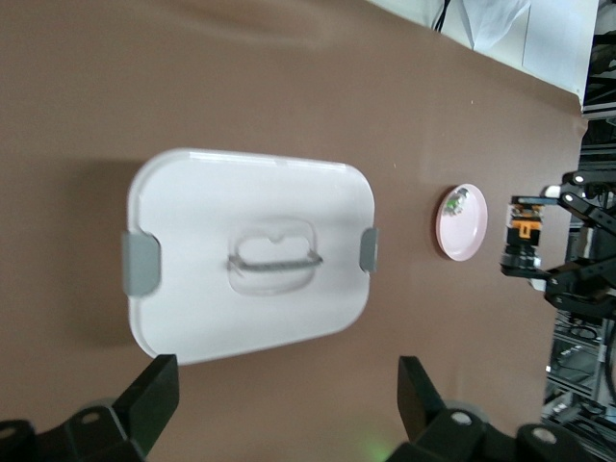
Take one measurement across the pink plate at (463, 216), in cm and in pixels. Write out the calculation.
True span: about 18.3 cm
Edge pixels: (457, 260), (466, 184)
Span in pixels = sqrt((466 - 457)^2 + (260 - 184)^2) = 77 px
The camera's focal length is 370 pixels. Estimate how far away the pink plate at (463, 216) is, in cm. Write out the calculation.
Distance from the camera = focal length * true span / span in pixels = 370 * 18.3 / 77 = 87.9 cm
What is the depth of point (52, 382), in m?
0.478
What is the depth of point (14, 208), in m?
0.435
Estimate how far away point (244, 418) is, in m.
0.645
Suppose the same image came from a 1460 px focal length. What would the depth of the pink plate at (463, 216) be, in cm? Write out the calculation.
Distance from the camera = focal length * true span / span in pixels = 1460 * 18.3 / 77 = 347.0 cm
